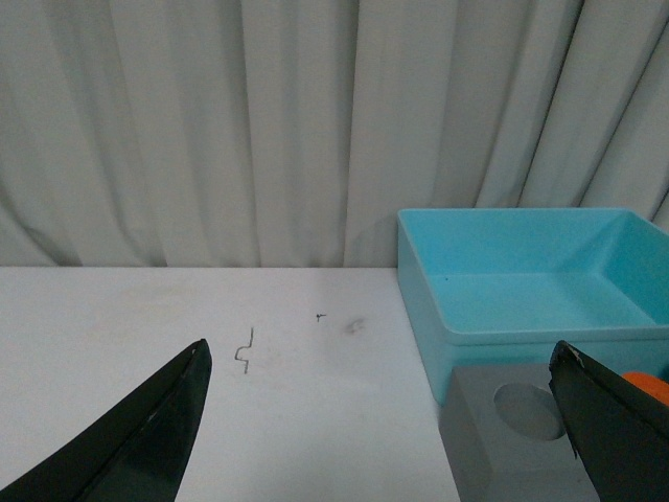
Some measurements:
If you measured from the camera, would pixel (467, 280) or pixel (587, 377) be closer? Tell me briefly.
Going with pixel (587, 377).
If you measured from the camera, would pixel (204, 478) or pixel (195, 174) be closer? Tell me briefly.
Going with pixel (204, 478).
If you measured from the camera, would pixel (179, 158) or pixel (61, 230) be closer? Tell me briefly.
Going with pixel (179, 158).
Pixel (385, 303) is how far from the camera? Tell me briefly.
Looks like 53.6 centimeters.
